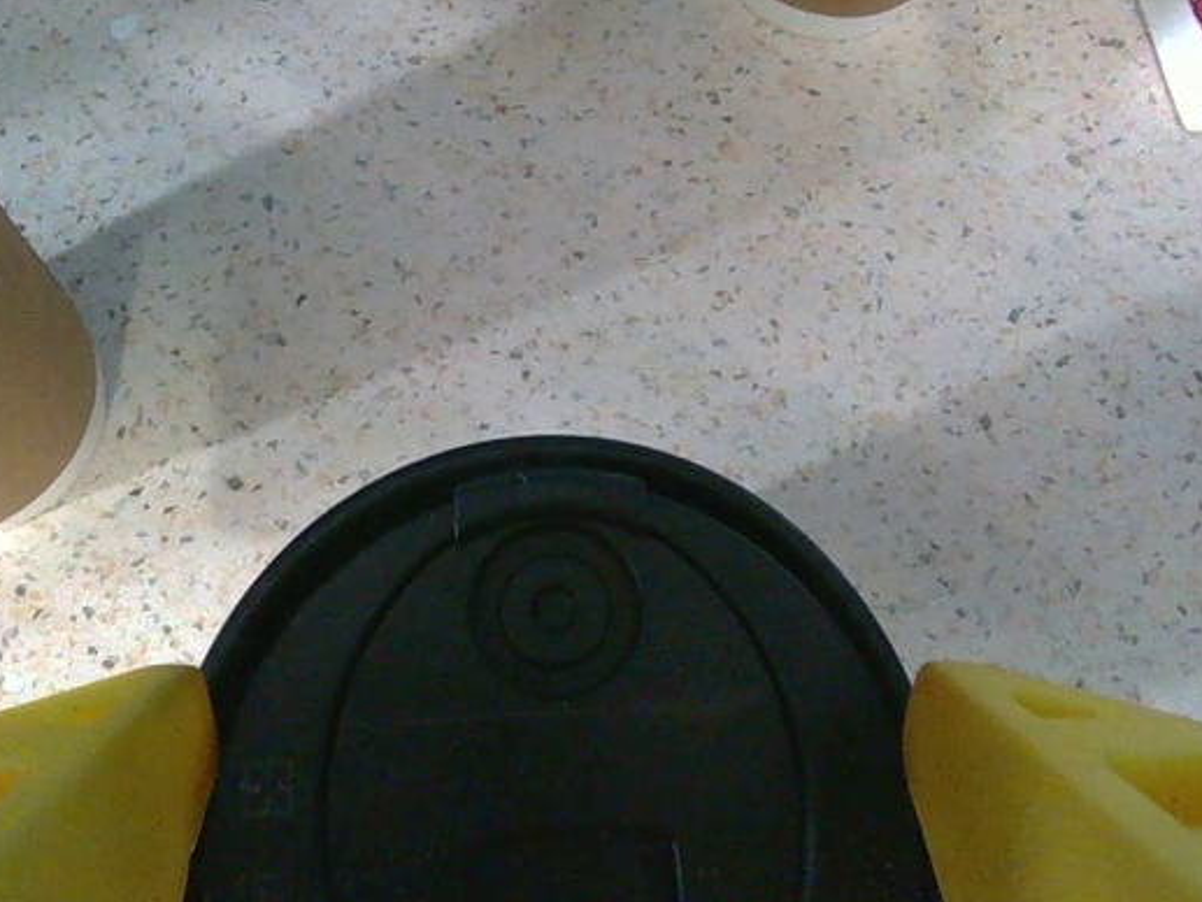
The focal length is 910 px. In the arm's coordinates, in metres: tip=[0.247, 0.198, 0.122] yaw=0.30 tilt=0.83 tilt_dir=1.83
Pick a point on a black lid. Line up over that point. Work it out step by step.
Black lid: pixel (554, 679)
Going straight down, the gripper lands at: (558, 712)
Gap right in the image ≈ -0.001 m
Gap up in the image ≈ 0.003 m
Image right, in the arm's axes = (cos(yaw), sin(yaw)) = (cos(0.30), sin(0.30)) = (0.955, 0.296)
Image up, in the arm's axes = (-sin(yaw), cos(yaw)) = (-0.296, 0.955)
Move = gap right × image right + gap up × image up = -0.001 × (0.955, 0.296) + 0.003 × (-0.296, 0.955) = (-0.002, 0.003) m
Goal = tip + move = (0.247, 0.198) + (-0.002, 0.003) = (0.245, 0.201) m
Length of the move = √((-0.002)² + 0.003²) = 0.004 m
Lined up before moving (within 0.02 m)? 0.004 < 0.02, so yes
